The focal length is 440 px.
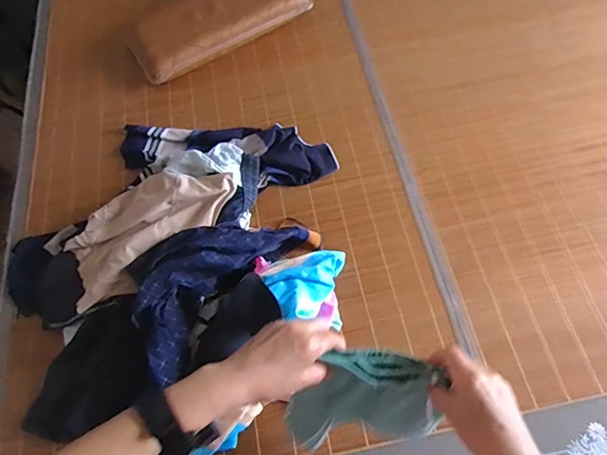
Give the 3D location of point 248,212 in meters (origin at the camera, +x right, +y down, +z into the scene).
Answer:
(-0.117, -0.033, 0.968)

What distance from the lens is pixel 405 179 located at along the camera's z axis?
3.225ft

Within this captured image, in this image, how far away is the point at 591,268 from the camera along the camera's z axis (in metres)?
0.84

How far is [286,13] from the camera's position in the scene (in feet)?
4.03

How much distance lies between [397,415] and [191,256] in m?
0.48

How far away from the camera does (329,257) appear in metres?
0.86

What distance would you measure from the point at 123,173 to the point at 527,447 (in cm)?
101.2

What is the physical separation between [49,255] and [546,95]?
1.23 meters

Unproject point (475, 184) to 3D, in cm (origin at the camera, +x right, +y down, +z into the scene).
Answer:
(38.4, -9.5, 96.5)

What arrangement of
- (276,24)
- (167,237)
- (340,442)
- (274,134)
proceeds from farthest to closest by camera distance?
(276,24)
(274,134)
(167,237)
(340,442)

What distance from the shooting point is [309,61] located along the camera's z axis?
46.01 inches

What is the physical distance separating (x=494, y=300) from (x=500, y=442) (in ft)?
1.67

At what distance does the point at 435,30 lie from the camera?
122.9cm

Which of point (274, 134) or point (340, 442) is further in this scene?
point (274, 134)

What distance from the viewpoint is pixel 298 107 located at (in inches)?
44.00

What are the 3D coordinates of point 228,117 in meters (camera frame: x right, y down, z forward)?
(-0.183, -0.273, 1.119)

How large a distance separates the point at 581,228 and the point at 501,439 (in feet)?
2.24

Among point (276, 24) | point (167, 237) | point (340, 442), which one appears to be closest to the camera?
point (340, 442)

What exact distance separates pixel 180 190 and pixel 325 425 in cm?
53.1

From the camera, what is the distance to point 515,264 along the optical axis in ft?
2.89

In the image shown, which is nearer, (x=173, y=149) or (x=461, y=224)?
(x=461, y=224)

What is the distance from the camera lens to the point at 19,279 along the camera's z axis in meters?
0.99
